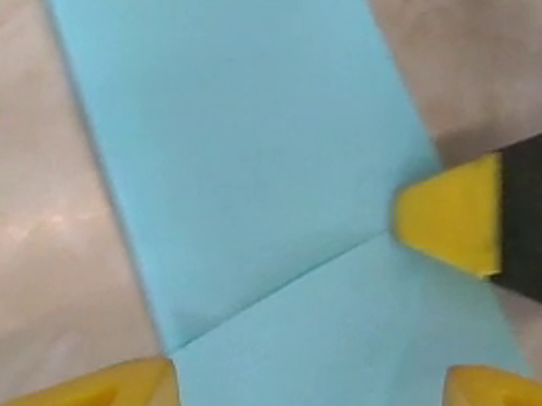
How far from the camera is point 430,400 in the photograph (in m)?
0.269

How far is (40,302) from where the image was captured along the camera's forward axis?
0.203 metres

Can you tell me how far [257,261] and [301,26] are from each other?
0.243ft

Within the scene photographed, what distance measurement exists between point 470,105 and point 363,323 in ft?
0.300

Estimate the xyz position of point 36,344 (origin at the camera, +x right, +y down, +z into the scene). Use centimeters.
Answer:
(-5.5, 3.3, 20.2)

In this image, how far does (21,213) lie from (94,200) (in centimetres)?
1.9

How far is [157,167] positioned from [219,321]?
4.5cm

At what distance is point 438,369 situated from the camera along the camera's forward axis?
0.271 metres

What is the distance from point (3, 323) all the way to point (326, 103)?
0.376 ft

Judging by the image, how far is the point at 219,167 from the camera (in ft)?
0.763

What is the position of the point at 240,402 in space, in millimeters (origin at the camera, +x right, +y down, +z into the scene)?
(-8, 54, 231)

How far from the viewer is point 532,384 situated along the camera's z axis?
87 millimetres

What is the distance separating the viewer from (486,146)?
0.295 m

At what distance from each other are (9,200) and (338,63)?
0.368 feet

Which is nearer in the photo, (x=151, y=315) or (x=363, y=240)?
(x=151, y=315)

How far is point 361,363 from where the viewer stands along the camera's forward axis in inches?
9.99

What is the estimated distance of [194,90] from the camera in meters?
0.230

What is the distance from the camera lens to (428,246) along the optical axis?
24.0 centimetres

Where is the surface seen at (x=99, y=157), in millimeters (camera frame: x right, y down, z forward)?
(-44, -12, 213)
